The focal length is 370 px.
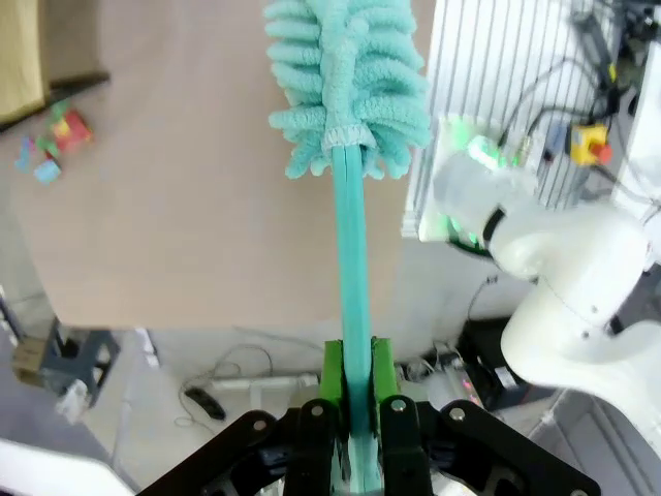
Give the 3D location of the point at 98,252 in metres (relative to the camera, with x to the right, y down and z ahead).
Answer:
(-0.356, -0.003, 0.486)

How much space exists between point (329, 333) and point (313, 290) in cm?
133.0

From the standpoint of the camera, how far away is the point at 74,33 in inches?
12.45

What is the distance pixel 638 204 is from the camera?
63.0 centimetres

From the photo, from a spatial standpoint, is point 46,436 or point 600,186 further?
point 46,436

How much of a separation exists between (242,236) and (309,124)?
416 mm

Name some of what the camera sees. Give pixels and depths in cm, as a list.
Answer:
- duster [347, 72]: 10.8 cm

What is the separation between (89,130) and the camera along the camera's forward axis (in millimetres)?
387

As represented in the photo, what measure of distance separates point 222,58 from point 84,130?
20.2 centimetres

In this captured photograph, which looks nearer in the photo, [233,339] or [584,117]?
[584,117]

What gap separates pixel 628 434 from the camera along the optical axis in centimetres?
217.1

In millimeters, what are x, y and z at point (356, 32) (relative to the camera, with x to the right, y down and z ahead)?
(7, -71, 106)

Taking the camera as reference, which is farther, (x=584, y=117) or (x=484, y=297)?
(x=484, y=297)

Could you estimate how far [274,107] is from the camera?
427 millimetres

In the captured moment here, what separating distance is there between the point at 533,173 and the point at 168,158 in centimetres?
61.0

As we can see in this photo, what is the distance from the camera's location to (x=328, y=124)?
0.113m

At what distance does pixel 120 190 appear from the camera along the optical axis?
0.444 metres

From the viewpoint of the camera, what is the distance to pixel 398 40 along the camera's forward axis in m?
0.114
